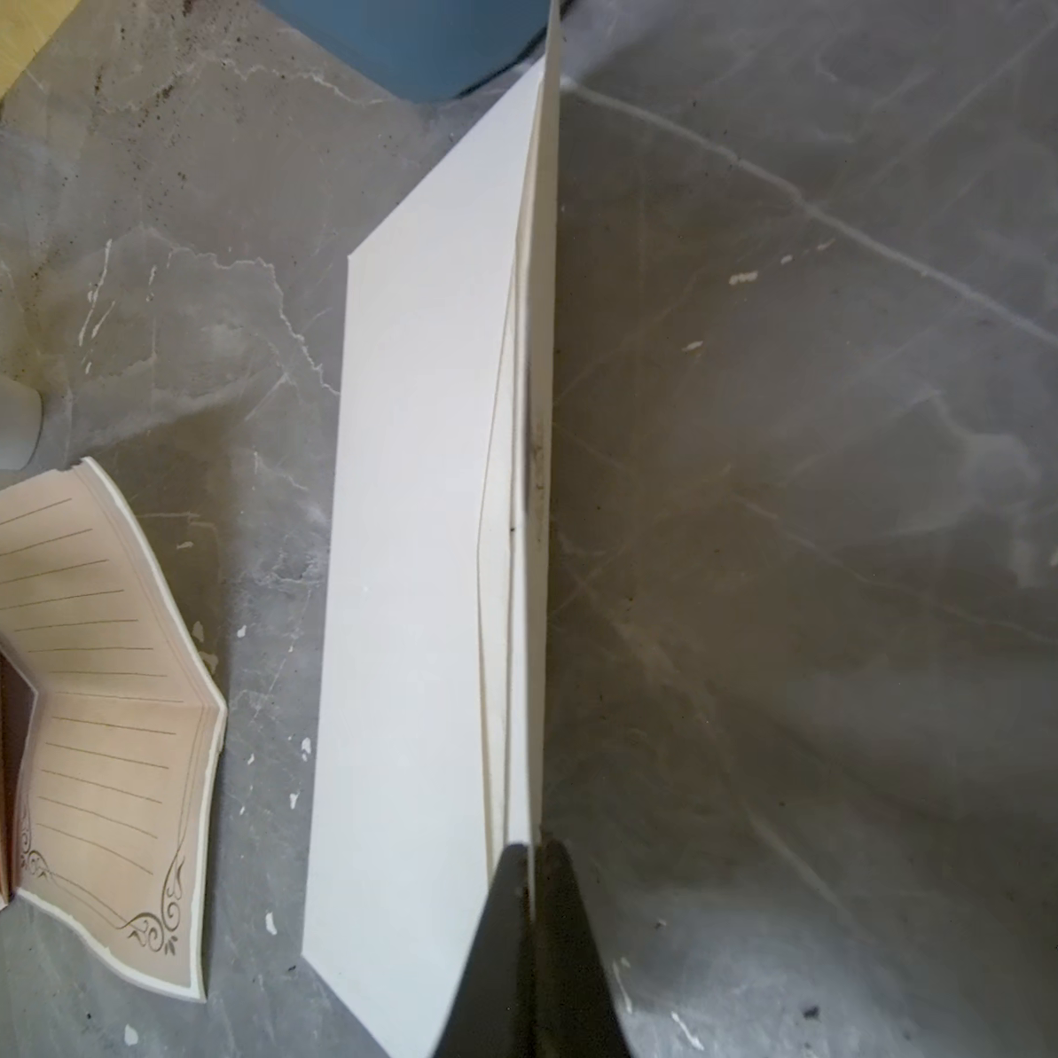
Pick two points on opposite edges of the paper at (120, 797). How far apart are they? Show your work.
True size ≈ 18.8 cm
Endpoints: (19, 485), (185, 997)
Size in the image = sqrt((185 - 19)^2 + (997 - 485)^2) = 538 px
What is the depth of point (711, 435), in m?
0.139
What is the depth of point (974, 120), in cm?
11.9
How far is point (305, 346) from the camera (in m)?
0.231
